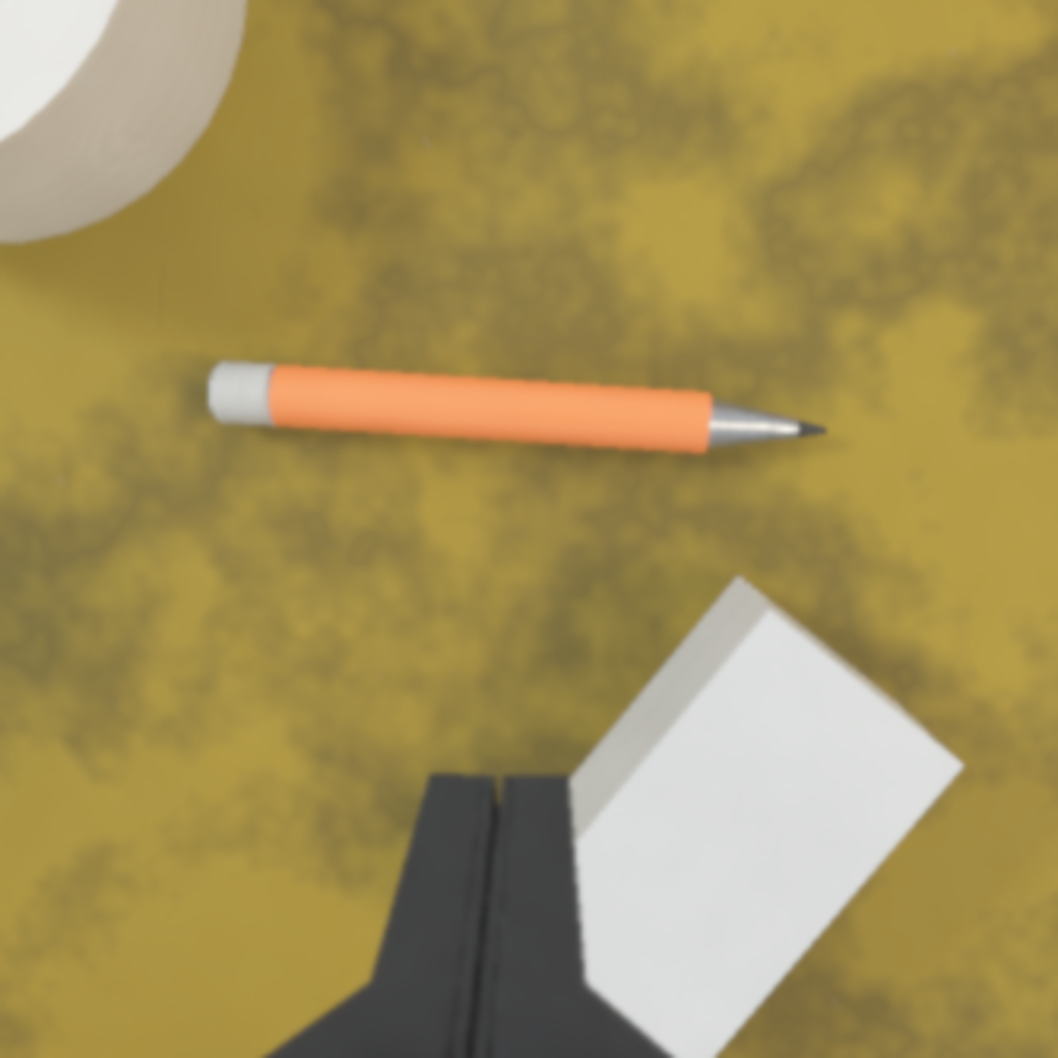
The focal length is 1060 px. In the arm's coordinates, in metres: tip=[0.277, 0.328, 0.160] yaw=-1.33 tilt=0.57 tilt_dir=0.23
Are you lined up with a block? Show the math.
Block: pixel (736, 818)
Where the gripper would land: (554, 620)
Error right in the image: about 0.034 m
Error up in the image: about -0.028 m
Image right, in the arm's axes = (cos(yaw), sin(yaw)) = (cos(-1.33), sin(-1.33)) = (0.238, -0.971)
Image up, in the arm's axes = (-sin(yaw), cos(yaw)) = (0.971, 0.238)
Move = error right * image right + error up * image up = 0.034 * (0.238, -0.971) + (-0.028) * (0.971, 0.238) = (-0.019, -0.040) m
Goal = tip + move = (0.277, 0.328) + (-0.019, -0.040) = (0.258, 0.288) m
Distance to move = sqrt((-0.019)^2 + (-0.040)^2) = 0.044 m
Lined up (within 0.02 m)? 0.044 >= 0.02, so no
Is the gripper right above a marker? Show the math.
Marker: pixel (489, 410)
Where the gripper would land: (554, 620)
Error right in the image: about -0.013 m
Error up in the image: about 0.044 m
Image right, in the arm's axes = (cos(yaw), sin(yaw)) = (cos(-1.33), sin(-1.33)) = (0.238, -0.971)
Image up, in the arm's axes = (-sin(yaw), cos(yaw)) = (0.971, 0.238)
Move = error right * image right + error up * image up = -0.013 * (0.238, -0.971) + 0.044 * (0.971, 0.238) = (0.040, 0.023) m
Goal = tip + move = (0.277, 0.328) + (0.040, 0.023) = (0.317, 0.351) m
Distance to move = sqrt(0.040^2 + 0.023^2) = 0.046 m
Lined up (within 0.02 m)? 0.046 >= 0.02, so no
